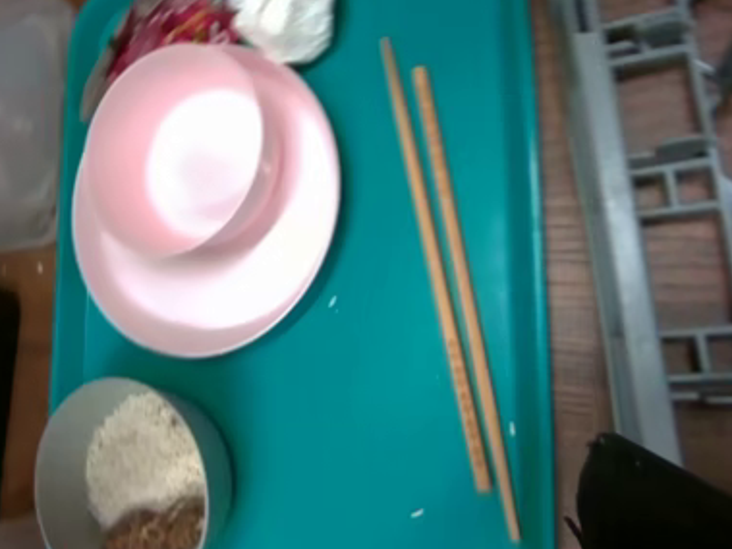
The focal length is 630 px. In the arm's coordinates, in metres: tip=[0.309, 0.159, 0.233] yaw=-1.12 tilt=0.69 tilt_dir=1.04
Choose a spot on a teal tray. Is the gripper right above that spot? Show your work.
Teal tray: at (329, 401)
Where the gripper would land: (479, 366)
Gap right in the picture ~ -0.081 m
Gap up in the picture ~ -0.023 m
Picture right, in the arm's axes = (cos(yaw), sin(yaw)) = (cos(-1.12), sin(-1.12)) = (0.436, -0.900)
Picture up, in the arm's axes = (-sin(yaw), cos(yaw)) = (0.900, 0.436)
Move = gap right * picture right + gap up * picture up = -0.081 * (0.436, -0.900) + (-0.023) * (0.900, 0.436) = (-0.056, 0.063) m
Target = tip + move = (0.309, 0.159) + (-0.056, 0.063) = (0.253, 0.222) m
Length of the move = sqrt((-0.056)**2 + 0.063**2) = 0.084 m
Lined up (within 0.02 m)? 0.084 >= 0.02, so no
